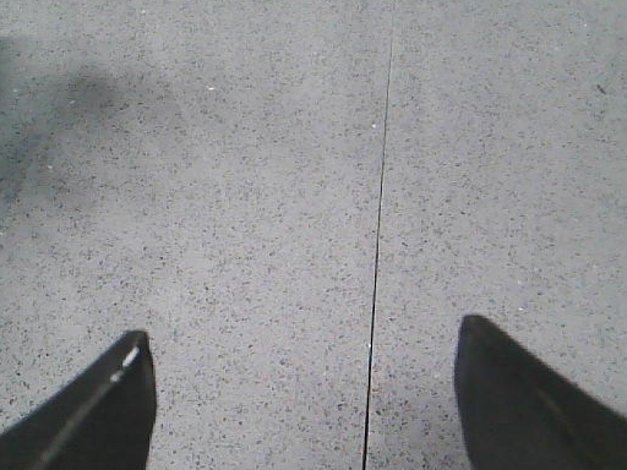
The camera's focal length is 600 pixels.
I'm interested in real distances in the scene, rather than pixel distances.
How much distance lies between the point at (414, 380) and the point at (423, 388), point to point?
0.3 inches.
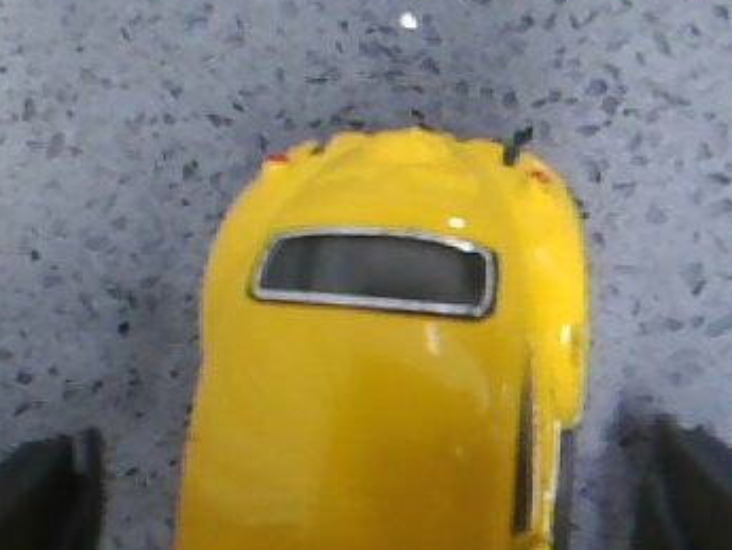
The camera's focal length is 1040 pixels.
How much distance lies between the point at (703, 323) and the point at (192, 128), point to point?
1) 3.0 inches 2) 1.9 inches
1
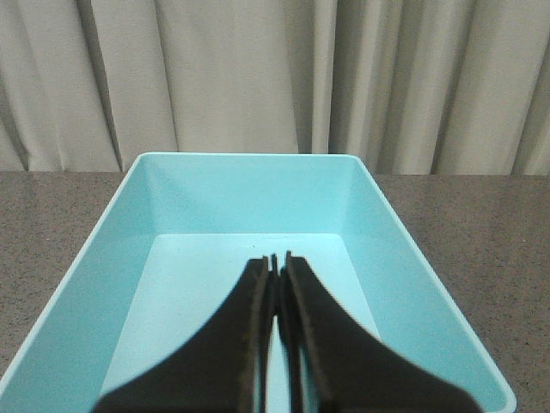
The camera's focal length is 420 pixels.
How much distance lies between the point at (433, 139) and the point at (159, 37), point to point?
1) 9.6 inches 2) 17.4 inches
2
